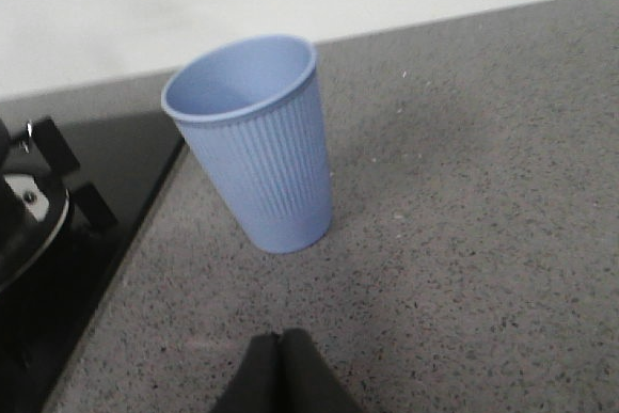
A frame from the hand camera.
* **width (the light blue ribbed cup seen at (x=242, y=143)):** 3 inches.
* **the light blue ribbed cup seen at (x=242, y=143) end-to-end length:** 5 inches.
